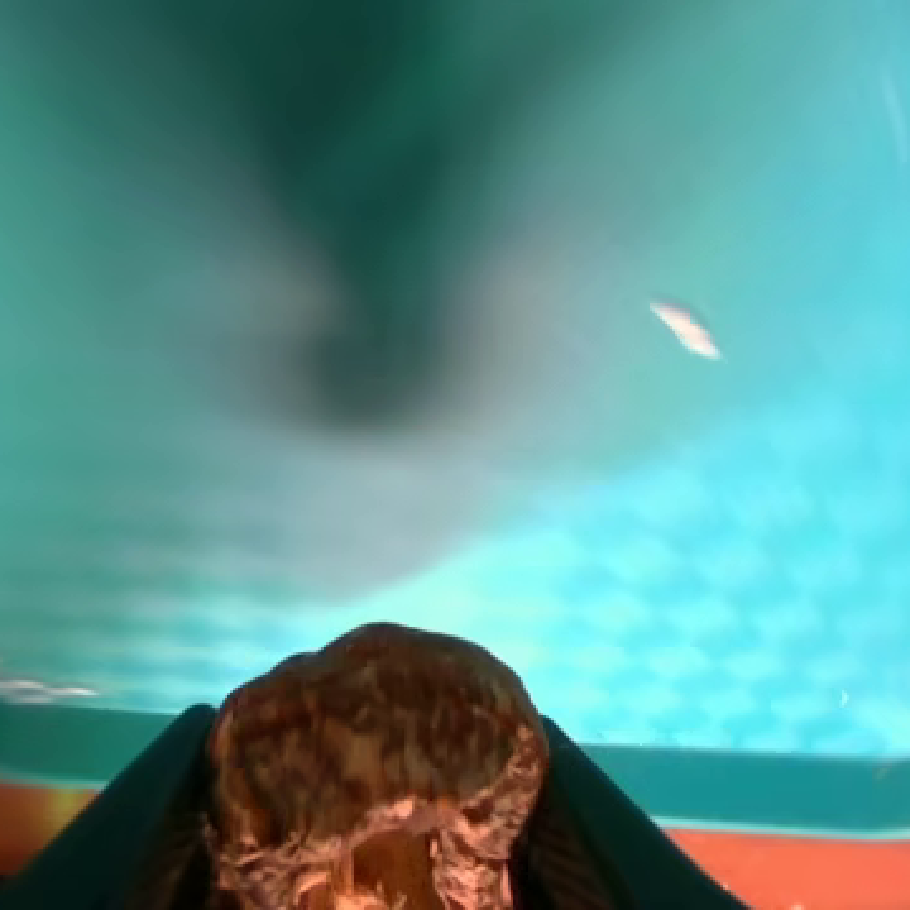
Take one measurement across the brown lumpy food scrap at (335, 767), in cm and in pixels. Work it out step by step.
Actual size ≈ 3.1 cm
Endpoints: (213, 767), (544, 767)
Apparent size = 544 - 213 = 331 px
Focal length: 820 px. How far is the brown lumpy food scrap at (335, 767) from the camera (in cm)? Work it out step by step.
Depth = focal length * actual size / apparent size = 820 * 3.1 / 331 = 7.7 cm
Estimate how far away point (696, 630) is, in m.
0.168
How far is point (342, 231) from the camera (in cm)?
10.8
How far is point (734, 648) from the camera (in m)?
0.172
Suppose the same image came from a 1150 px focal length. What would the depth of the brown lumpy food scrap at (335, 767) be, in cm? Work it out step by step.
Depth = focal length * actual size / apparent size = 1150 * 3.1 / 331 = 10.8 cm
